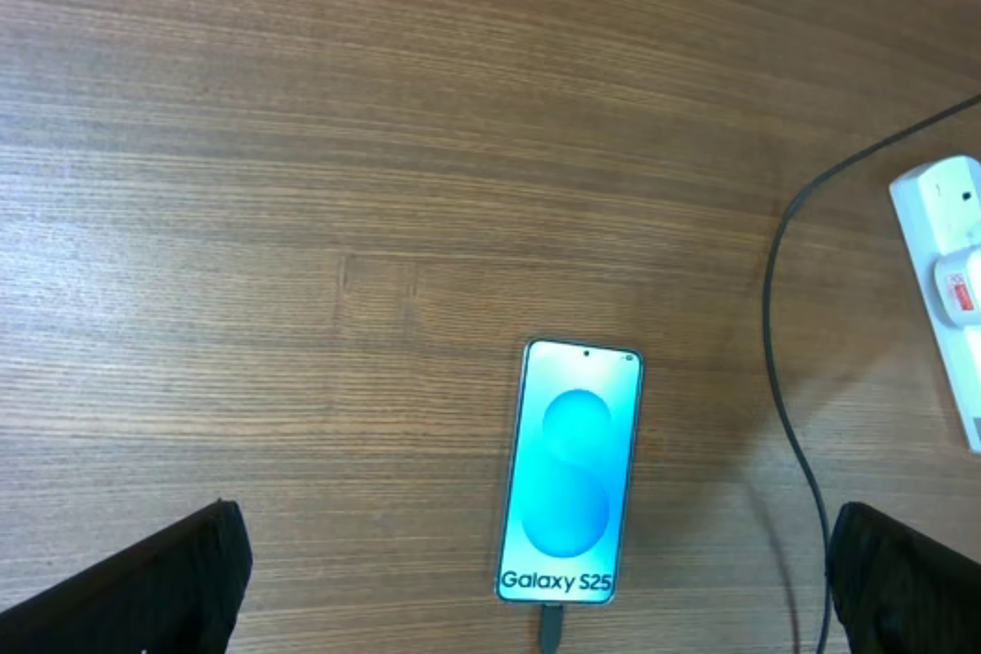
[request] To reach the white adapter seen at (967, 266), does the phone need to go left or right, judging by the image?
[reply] right
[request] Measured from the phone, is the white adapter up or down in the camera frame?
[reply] up
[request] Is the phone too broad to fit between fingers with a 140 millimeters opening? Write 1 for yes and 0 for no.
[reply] 0
